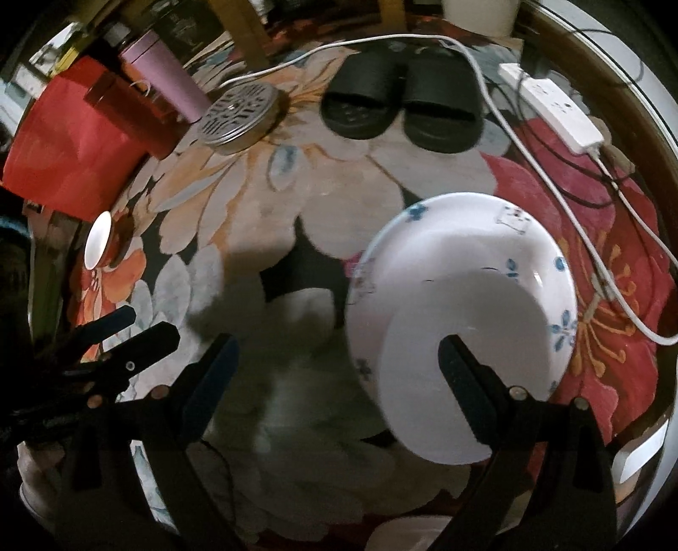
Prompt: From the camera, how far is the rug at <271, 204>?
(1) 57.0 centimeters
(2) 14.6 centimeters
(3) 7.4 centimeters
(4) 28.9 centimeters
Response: 4

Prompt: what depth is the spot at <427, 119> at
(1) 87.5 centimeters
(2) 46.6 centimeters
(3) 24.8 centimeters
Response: 3

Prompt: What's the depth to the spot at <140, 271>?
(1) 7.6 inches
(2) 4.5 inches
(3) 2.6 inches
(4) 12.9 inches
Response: 4

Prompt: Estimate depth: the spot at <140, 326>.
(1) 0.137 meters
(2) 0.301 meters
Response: 2

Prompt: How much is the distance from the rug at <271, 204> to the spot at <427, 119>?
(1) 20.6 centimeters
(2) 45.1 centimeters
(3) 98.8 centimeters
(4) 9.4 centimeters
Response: 1

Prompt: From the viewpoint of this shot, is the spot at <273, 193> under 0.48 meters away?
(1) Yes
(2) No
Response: 1

